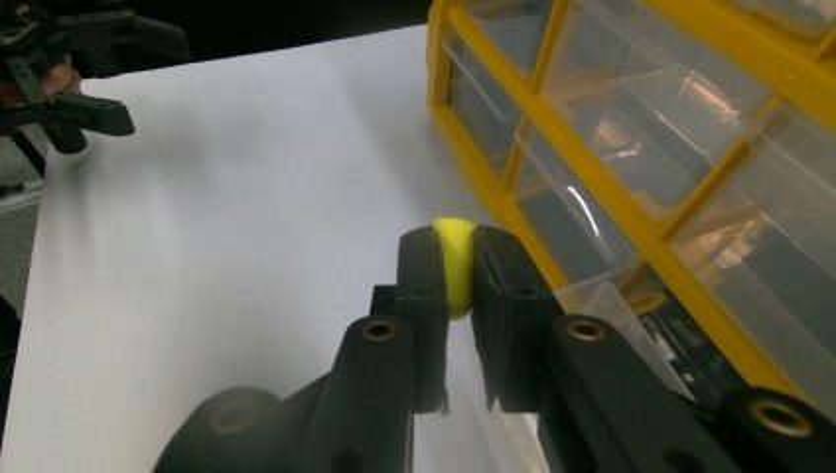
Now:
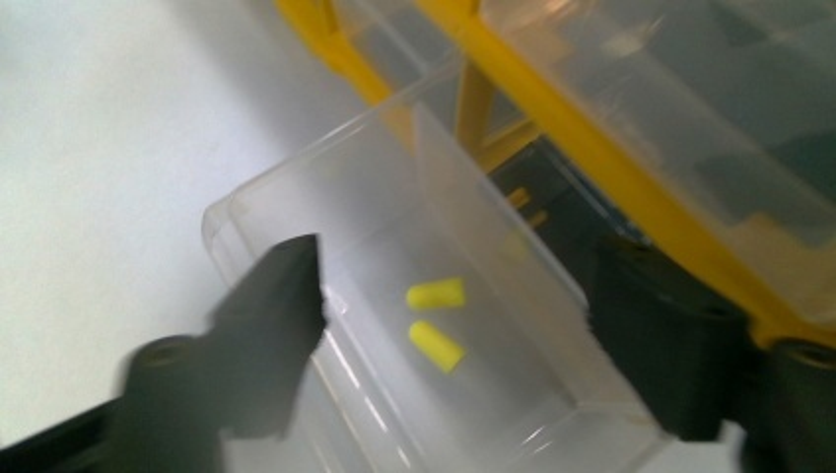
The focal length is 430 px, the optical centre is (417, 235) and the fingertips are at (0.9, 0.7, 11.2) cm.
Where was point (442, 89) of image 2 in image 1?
[621, 275]
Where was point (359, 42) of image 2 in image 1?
[525, 207]
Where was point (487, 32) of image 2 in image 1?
[671, 254]
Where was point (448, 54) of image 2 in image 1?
[630, 256]
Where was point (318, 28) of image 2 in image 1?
[493, 187]
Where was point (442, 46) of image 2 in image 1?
[628, 250]
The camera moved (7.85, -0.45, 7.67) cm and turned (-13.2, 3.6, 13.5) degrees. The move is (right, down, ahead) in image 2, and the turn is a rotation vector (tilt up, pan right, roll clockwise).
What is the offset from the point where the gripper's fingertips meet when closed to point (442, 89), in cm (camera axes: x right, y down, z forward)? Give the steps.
Same point in image 1: (621, 275)
Lens distortion: small
Without the rotation = (621, 275) rotated by (13.2, -3.6, -13.5) degrees = (584, 131)
Disparity in x = 584 - 442 = 142 px
Pixels from centre = 584 - 417 = 167 px
Depth = (focal length × move right - pixels from centre × move ahead) / disparity = (430 × 7.85 - 167 × 7.67) / 142 = (3375.5 - 1280.89) / 142 = 2094.61 / 142 = 14.8 cm
Right of the camera = (x - centre x) × depth / focal length = (442 - 417) × 14.8 / 430 = 0.9 cm
Down from the camera = (y - centre y) × depth / focal length = (89 - 235) × 14.8 / 430 = -5.0 cm
From the fingertips = (right, down, depth) - fingertips = (0.9, -5.0, 14.8) - (0.9, 0.7, 11.2) = (0.0, -5.7, 3.6) cm
Between the fingers? no
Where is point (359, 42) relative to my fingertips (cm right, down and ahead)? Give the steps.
Same point in image 1: (525, 207)
Lens distortion: small
Without the rotation = (525, 207) rotated by (13.2, -3.6, -13.5) degrees = (480, 83)
Disparity in x = 480 - 359 = 121 px
Pixels from centre = 480 - 417 = 63 px
Depth = (focal length × move right - pixels from centre × move ahead) / disparity = (430 × 7.85 - 63 × 7.67) / 121 = (3375.5 - 483.21) / 121 = 2892.29 / 121 = 23.9 cm
Right of the camera = (x - centre x) × depth / focal length = (359 - 417) × 23.9 / 430 = -3.2 cm
Down from the camera = (y - centre y) × depth / focal length = (42 - 235) × 23.9 / 430 = -10.7 cm
From the fingertips = (right, down, depth) - fingertips = (-3.2, -10.7, 23.9) - (0.9, 0.7, 11.2) = (-4.1, -11.4, 12.7) cm
Between the fingers? no
